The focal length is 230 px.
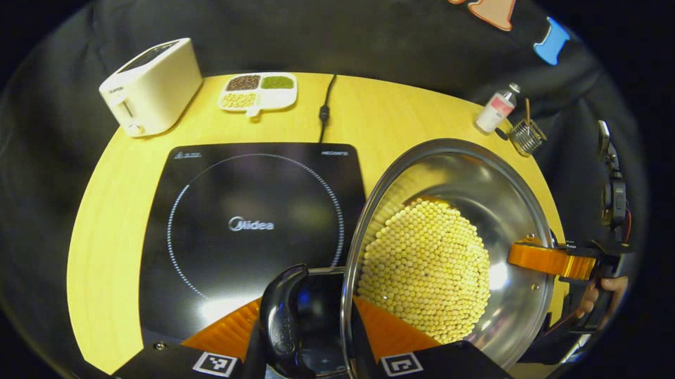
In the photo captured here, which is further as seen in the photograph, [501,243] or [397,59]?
[397,59]

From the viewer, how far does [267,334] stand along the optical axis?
0.085 meters

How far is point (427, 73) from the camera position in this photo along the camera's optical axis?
0.422 meters

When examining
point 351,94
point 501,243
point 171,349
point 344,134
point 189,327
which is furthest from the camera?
point 351,94

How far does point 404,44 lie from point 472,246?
0.426 m

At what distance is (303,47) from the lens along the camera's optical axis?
0.357m

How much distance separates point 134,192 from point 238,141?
0.593 ft

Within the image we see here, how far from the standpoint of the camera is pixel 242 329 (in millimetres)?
83

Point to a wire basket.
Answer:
[527,136]

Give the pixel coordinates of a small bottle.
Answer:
(496,109)

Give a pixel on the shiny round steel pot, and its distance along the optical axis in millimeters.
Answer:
[493, 201], 207 millimeters

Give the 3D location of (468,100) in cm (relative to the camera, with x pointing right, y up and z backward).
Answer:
(37.0, 28.3, -50.6)

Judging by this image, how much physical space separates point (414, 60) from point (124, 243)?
2.048 ft

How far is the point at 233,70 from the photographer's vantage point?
1.243 ft

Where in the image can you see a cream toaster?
[151, 86]

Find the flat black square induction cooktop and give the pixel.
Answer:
[239,223]

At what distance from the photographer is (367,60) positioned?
15.84 inches

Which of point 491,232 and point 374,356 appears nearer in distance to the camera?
point 374,356

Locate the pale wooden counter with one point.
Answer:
[105,230]

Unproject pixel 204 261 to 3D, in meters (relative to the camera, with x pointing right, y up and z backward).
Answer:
(-0.129, -0.080, -0.184)

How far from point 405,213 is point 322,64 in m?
0.390

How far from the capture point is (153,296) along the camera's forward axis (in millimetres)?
149

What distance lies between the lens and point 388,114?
405 mm
